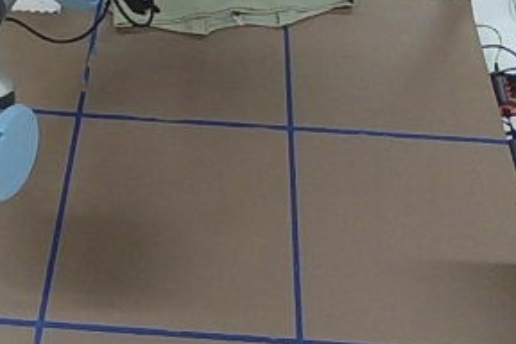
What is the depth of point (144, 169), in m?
1.182
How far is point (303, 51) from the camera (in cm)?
135.2
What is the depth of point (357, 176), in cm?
118.1
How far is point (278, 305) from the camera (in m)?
1.039
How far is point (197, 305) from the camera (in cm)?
103.6
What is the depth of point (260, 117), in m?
1.253
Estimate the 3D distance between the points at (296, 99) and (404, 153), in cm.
22.0
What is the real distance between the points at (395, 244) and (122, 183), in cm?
47.1
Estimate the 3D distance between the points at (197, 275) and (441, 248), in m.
0.408
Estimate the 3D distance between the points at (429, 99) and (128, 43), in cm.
60.2
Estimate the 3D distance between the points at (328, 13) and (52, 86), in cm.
59.9
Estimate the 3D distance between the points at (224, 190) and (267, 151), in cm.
11.8
